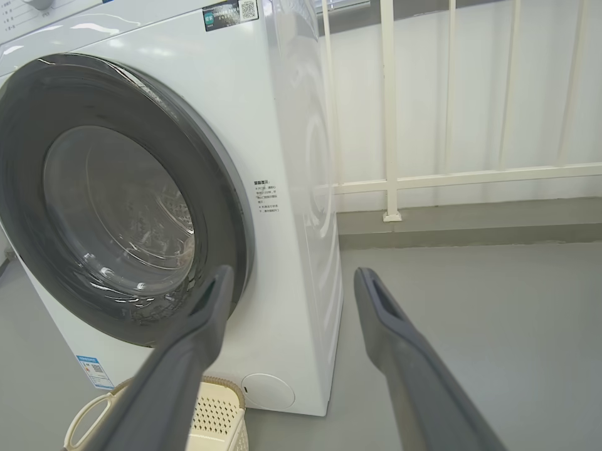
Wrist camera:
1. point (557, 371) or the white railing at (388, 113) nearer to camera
point (557, 371)
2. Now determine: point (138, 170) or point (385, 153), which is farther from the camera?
point (385, 153)
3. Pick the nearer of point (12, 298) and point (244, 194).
point (244, 194)
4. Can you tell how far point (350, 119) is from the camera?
around 115.2 centimetres
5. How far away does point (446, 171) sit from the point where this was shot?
around 116.5 centimetres
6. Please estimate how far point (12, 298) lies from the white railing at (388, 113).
around 175.3 centimetres
